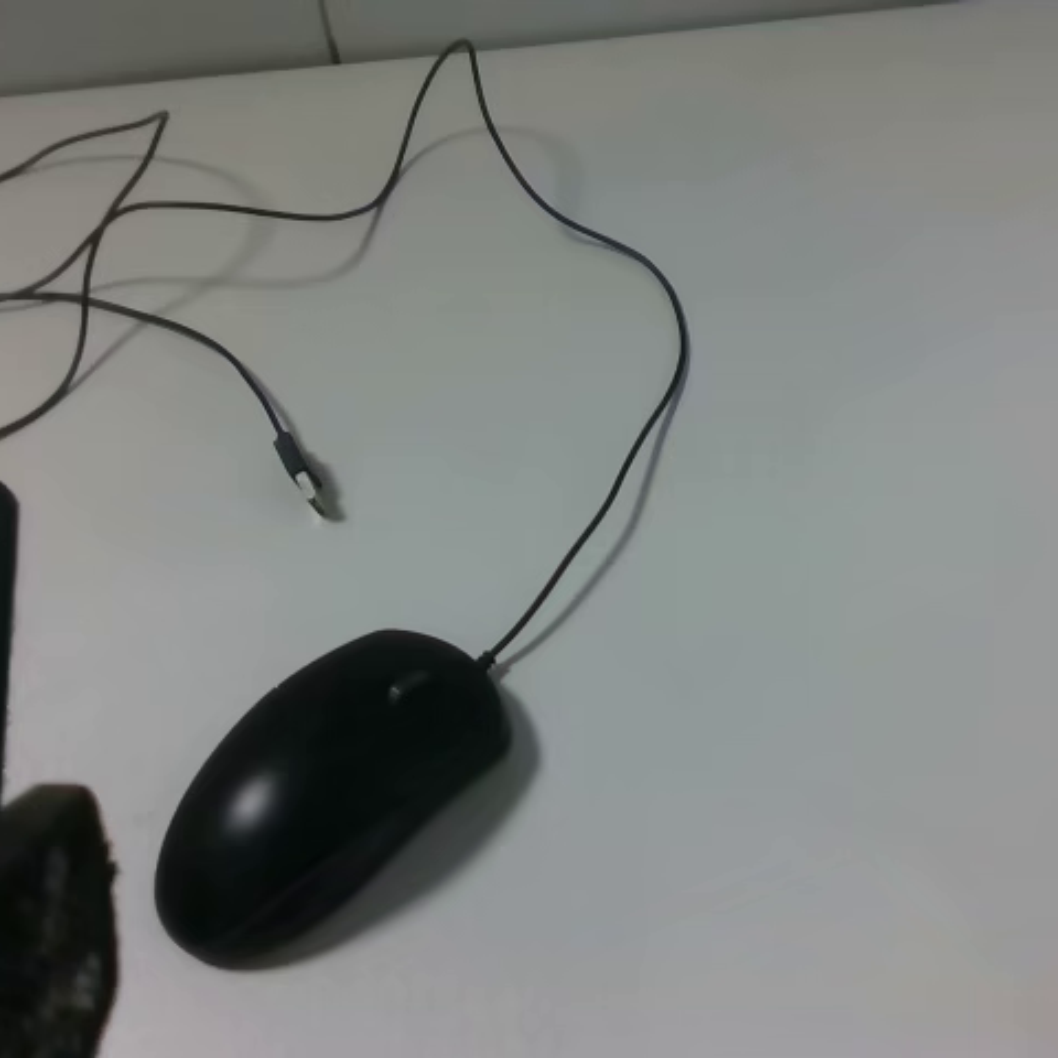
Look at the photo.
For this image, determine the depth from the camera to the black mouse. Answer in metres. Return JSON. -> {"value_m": 0.372}
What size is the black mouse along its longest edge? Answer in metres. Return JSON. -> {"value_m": 0.111}
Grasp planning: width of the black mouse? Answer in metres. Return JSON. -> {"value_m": 0.057}
